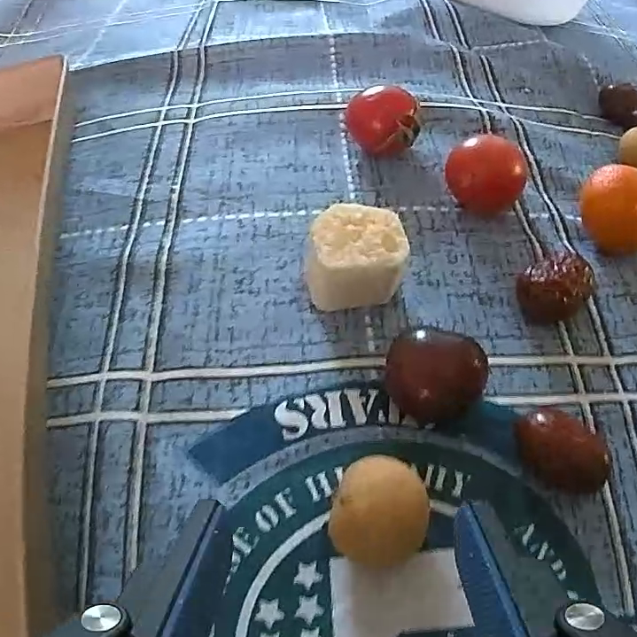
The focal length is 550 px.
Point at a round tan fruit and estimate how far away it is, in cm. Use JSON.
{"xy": [376, 513], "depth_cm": 12.9}
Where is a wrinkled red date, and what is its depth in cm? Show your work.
Position in the image: (555, 284)
Edges: (538, 260), (572, 316)
Size in the image = sqrt((572 - 538)**2 + (316 - 260)**2) = 66 px
True size ~ 2.2 cm
Distance from the camera = focal length * true size / size in the image = 550 * 2.2 / 66 = 18.3 cm
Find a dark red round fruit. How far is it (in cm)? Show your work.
Position in the image: (436, 372)
Edges: (384, 370), (485, 386)
Size in the image = sqrt((485 - 384)**2 + (386 - 370)**2) = 102 px
True size ~ 2.9 cm
Distance from the camera = focal length * true size / size in the image = 550 * 2.9 / 102 = 15.6 cm
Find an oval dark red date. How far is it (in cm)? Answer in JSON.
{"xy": [562, 447], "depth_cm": 14.3}
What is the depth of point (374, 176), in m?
0.218
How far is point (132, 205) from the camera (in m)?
0.208
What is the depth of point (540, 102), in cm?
25.3
